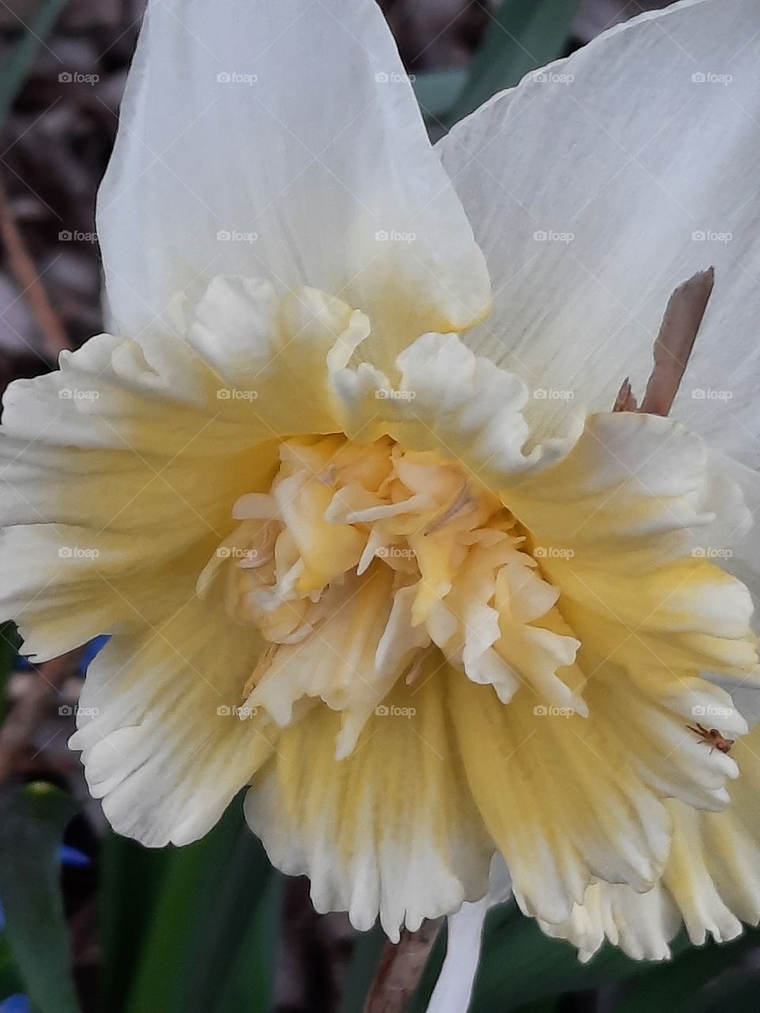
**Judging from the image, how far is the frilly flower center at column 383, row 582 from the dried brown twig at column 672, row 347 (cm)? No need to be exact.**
Just about 3 cm.

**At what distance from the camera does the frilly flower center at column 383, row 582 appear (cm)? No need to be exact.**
12 cm.

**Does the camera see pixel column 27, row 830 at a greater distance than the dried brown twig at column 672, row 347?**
Yep

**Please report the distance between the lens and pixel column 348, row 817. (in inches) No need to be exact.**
5 in from the camera.

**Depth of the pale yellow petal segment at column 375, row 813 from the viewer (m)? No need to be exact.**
0.13 m or so.

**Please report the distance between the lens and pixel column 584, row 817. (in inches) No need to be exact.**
5 in or so.

